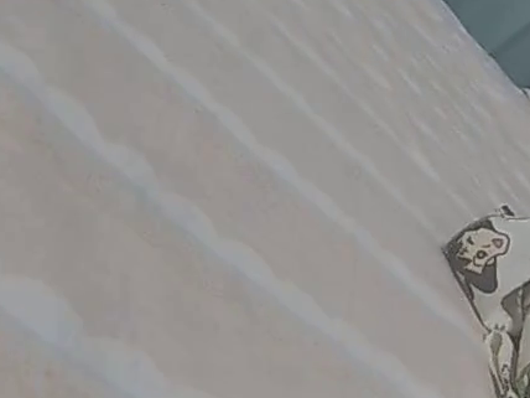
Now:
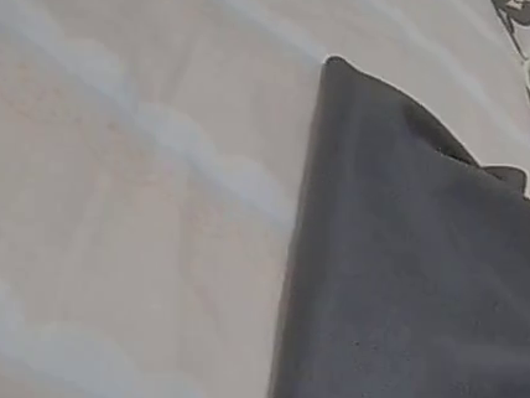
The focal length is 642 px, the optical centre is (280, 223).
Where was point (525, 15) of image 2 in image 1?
[486, 280]
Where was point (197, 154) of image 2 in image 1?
out of view
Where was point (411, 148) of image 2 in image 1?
out of view
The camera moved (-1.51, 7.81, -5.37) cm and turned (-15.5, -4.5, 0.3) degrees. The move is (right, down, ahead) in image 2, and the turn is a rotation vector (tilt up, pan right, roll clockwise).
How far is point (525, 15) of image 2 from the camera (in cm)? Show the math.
Same point in image 1: (486, 280)
Lens distortion: too large to triangulate
Depth: about 42.5 cm
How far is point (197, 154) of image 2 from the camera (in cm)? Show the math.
Same point in image 1: out of view, so can't triangulate
Depth: about 19.1 cm
